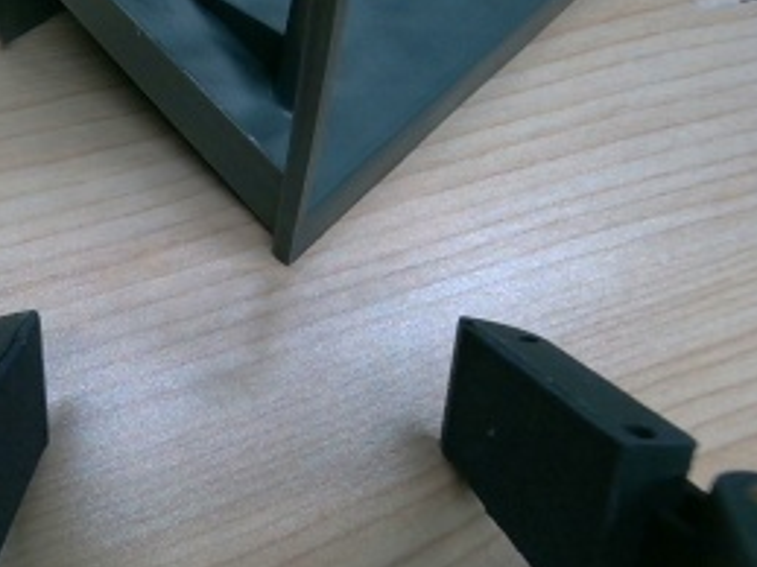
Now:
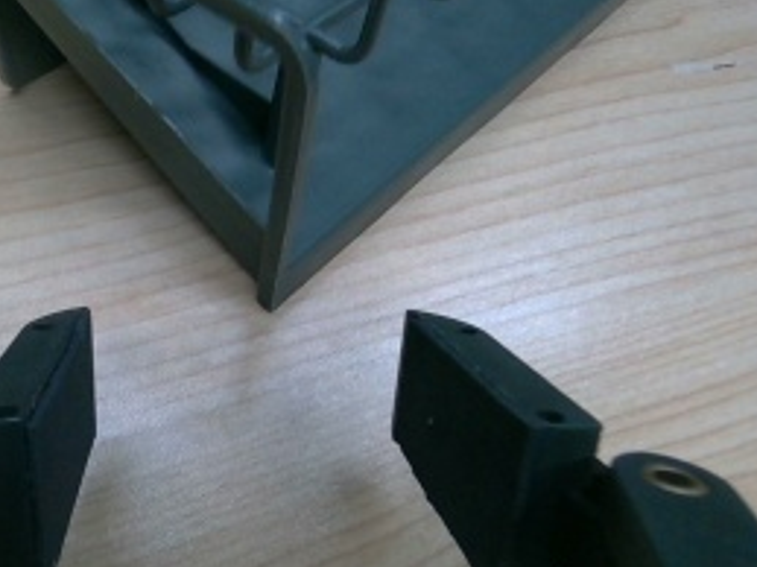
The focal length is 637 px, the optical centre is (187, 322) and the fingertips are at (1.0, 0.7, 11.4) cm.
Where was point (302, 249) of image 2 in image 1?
[322, 196]
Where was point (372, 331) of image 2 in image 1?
[398, 282]
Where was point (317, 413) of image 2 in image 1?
[344, 369]
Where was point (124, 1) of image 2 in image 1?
out of view
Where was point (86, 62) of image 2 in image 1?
[82, 1]
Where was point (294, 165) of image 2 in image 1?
[317, 103]
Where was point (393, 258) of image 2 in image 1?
[415, 206]
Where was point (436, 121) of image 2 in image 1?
[457, 58]
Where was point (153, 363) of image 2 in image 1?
[164, 323]
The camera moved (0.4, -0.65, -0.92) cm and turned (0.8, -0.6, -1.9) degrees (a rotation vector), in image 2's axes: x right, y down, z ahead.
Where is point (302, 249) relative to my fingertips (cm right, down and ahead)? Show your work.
In image 1: (322, 196)
Lens distortion: small
With the camera's turn undone = (322, 196) rotated by (-0.8, 0.6, 1.9) degrees = (333, 210)
Disparity in y = 210 − 249 = -39 px
Pixels from centre = 210 − 322 = -112 px
Depth = (focal length × move down − pixels from centre × move ahead) ÷ disparity = (637 × (-0.65) − (-112) × (-0.92)) ÷ (-39) = (-414.05 − 103.04) ÷ (-39) = -517.09 ÷ (-39) = 13.3 cm
Right of the camera = (x − centre x) × depth ÷ focal length = (302 − 187) × 13.3 ÷ 637 = 2.4 cm
Down from the camera = (y − centre y) × depth ÷ focal length = (249 − 322) × 13.3 ÷ 637 = -1.5 cm
From the fingertips = (right, down, depth) − fingertips = (2.4, -1.5, 13.3) − (1.0, 0.7, 11.4) = (1.4, -2.2, 1.9) cm
Is that point where the fingertips would close? no
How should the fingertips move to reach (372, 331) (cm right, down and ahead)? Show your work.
In image 1: (398, 282)
Lens distortion: small
With the camera's turn undone = (398, 282) rotated by (-0.8, 0.6, 1.9) degrees = (406, 298)
Disparity in x = 406 − 372 = 34 px
Pixels from centre = 406 − 187 = 219 px
Depth = (focal length × move right − pixels from centre × move ahead) ÷ disparity = (637 × 0.4 − 219 × (-0.92)) ÷ 34 = (254.8 − (-201.48)) ÷ 34 = 456.28 ÷ 34 = 13.4 cm
Right of the camera = (x − centre x) × depth ÷ focal length = (372 − 187) × 13.4 ÷ 637 = 3.9 cm
Down from the camera = (y − centre y) × depth ÷ focal length = (331 − 322) × 13.4 ÷ 637 = 0.2 cm
From the fingertips = (right, down, depth) − fingertips = (3.9, 0.2, 13.4) − (1.0, 0.7, 11.4) = (2.9, -0.5, 2.0) cm
Is that point where the fingertips would close? no
